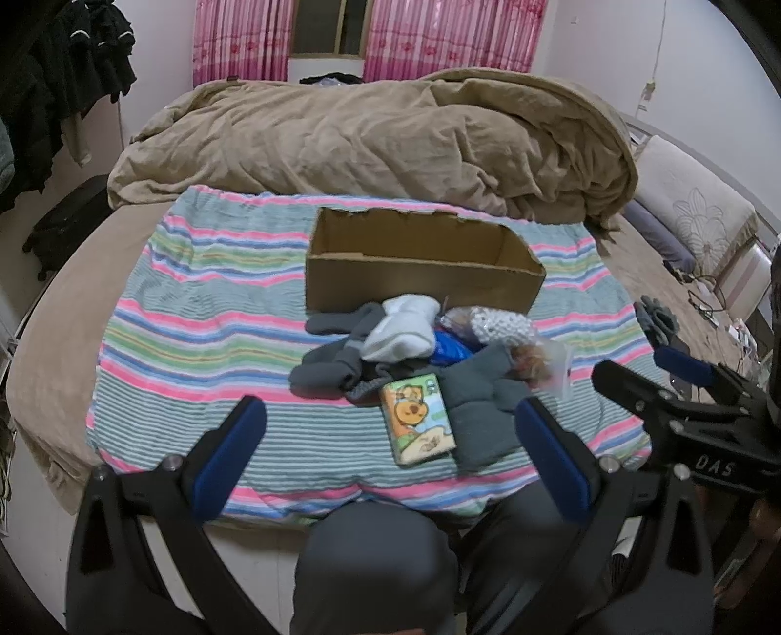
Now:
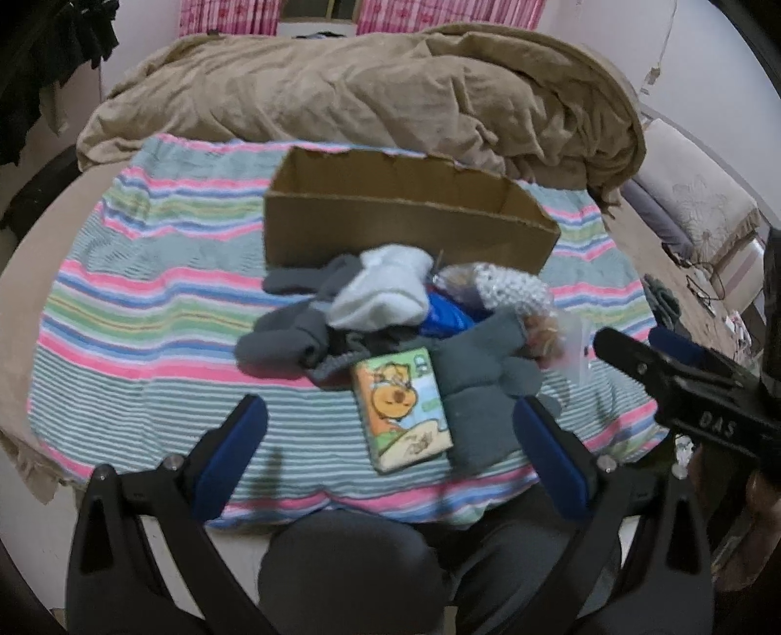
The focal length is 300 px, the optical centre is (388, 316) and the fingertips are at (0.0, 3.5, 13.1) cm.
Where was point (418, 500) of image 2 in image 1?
[431, 491]
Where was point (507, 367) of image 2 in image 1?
[498, 387]
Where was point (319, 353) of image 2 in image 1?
[355, 379]
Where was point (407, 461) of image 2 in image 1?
[421, 457]
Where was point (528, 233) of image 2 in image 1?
[517, 278]
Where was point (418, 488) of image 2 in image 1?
[431, 481]
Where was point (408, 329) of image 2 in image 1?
[421, 361]
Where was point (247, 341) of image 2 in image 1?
[298, 371]
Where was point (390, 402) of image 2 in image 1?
[408, 413]
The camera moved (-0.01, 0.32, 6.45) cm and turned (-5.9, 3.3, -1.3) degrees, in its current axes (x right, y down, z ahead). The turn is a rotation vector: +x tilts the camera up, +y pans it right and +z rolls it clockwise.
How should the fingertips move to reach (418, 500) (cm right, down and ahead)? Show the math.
In image 1: (431, 491)
Lens distortion: significant, but it mostly cancels in the depth
With the camera's turn undone = (431, 491) rotated by (5.9, -3.3, 1.3) degrees = (408, 452)
Shift in y = 452 - 500 = -48 px
Pixels from centre = 452 - 316 = 136 px
Depth = (focal length × move down - pixels from centre × move ahead) / shift = (300 × 0.32 - 136 × 6.45) / (-48) = (96 - 877.2) / (-48) = -781.2 / (-48) = 16.3 cm
Right of the camera ≈ 1.9 cm
Down from the camera ≈ 11.6 cm
From the fingertips = (right, down, depth) - fingertips = (1.9, 11.6, 16.3) - (0.0, 3.5, 13.1) = (1.9, 8.1, 3.2) cm
Would closing now pinch that exact spot? no
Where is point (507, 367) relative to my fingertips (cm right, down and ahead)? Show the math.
In image 1: (498, 387)
Lens distortion: small
With the camera's turn undone = (498, 387) rotated by (5.9, -3.3, 1.3) degrees = (476, 356)
Shift in x = 476 - 507 = -31 px
Pixels from centre = 476 - 388 = 88 px
Depth = (focal length × move right - pixels from centre × move ahead) / shift = (300 × (-0.01) - 88 × 6.45) / (-31) = (-3 - 567.6) / (-31) = -570.6 / (-31) = 18.4 cm
Right of the camera ≈ 7.8 cm
Down from the camera ≈ 3.3 cm
From the fingertips = (right, down, depth) - fingertips = (7.8, 3.3, 18.4) - (0.0, 3.5, 13.1) = (7.8, -0.2, 5.3) cm
Would closing now pinch that exact spot? no
